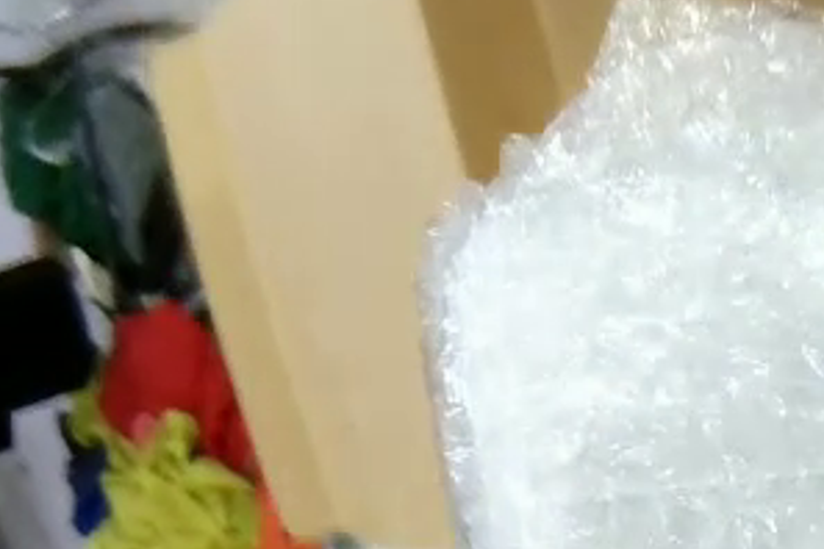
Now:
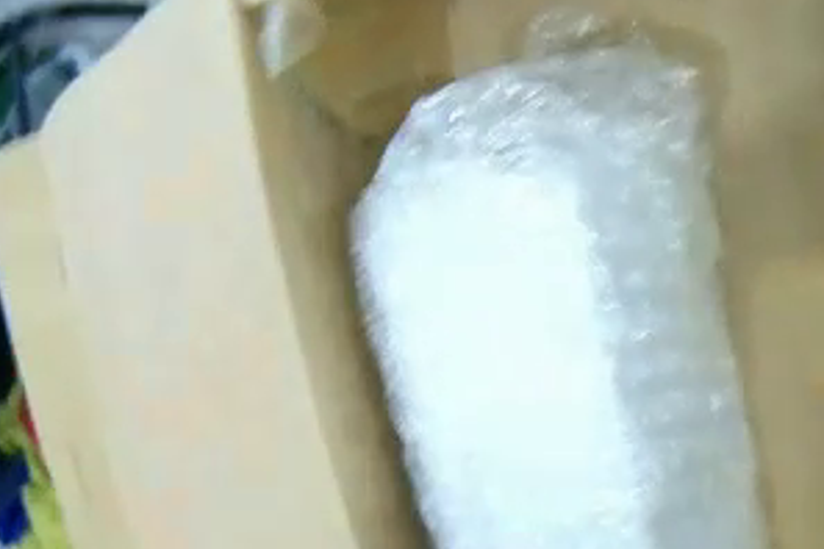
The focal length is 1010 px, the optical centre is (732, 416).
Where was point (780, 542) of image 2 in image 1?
hidden
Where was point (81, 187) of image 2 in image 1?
[250, 45]
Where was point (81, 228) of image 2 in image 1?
[248, 77]
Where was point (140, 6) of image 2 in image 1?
[190, 27]
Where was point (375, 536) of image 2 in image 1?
hidden
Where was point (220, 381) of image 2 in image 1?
[373, 131]
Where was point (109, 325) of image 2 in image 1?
[271, 140]
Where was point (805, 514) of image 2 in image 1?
hidden
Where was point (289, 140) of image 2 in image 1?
out of view
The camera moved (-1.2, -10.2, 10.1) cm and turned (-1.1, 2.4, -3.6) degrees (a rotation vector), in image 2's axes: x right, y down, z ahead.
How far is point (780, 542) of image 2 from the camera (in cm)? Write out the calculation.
In image 1: hidden, so can't triangulate
Depth ≈ 27.4 cm
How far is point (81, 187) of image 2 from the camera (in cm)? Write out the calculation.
In image 1: (250, 45)
Lens distortion: too large to triangulate
Depth ≈ 24.1 cm
